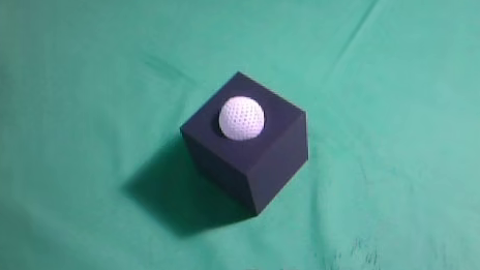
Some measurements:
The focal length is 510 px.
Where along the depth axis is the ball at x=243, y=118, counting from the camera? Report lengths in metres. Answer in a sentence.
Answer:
The camera is separated from the ball at x=243, y=118 by 0.438 m.
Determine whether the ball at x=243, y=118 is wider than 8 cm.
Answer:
No.
